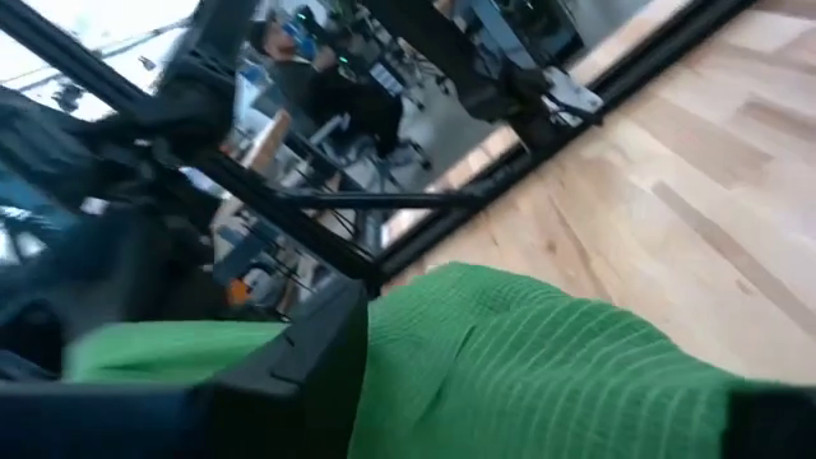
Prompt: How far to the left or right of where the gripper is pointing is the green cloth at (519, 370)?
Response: Should be 1.1 cm right.

